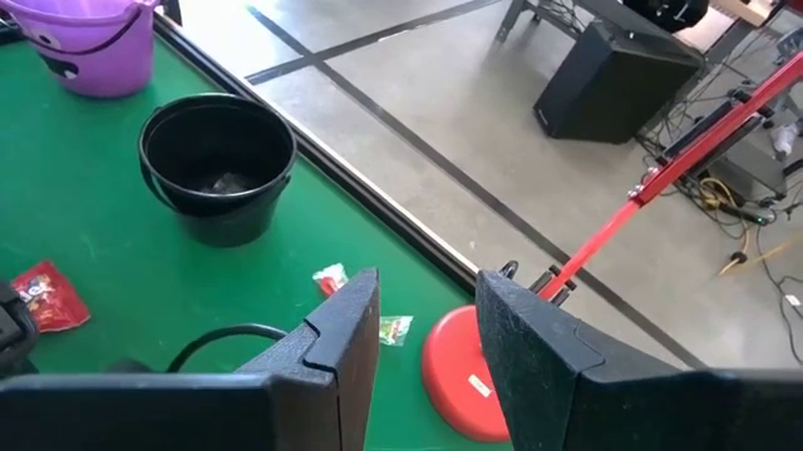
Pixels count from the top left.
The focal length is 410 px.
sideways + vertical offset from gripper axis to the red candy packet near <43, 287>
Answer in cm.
34.5 cm to the left, 13.5 cm down

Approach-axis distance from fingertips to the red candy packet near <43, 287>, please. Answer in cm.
23.7 cm

